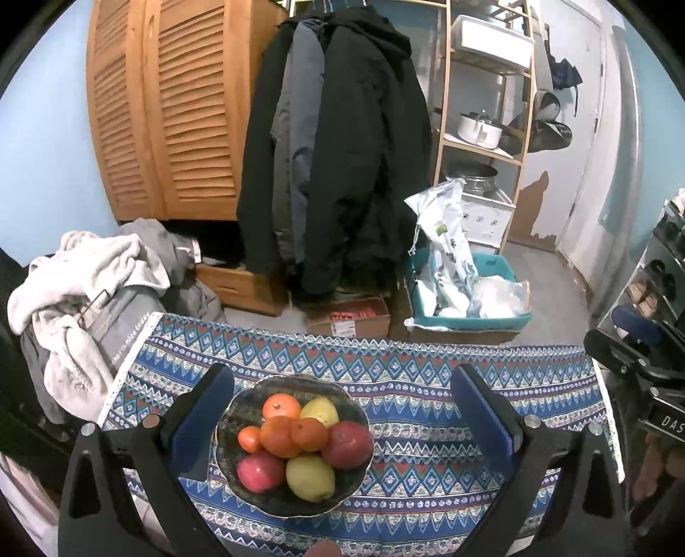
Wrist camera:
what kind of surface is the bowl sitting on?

a blue patterned cloth

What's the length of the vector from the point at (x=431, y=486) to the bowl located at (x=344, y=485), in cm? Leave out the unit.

13.4

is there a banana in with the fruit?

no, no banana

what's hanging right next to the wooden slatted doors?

dark jackets

